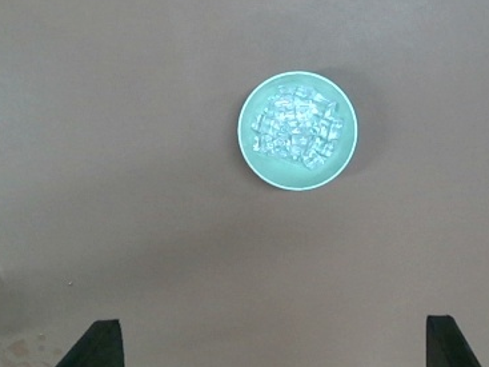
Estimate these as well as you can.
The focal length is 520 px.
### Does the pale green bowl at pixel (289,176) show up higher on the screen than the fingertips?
yes

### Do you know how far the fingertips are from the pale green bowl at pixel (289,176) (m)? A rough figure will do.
0.44m

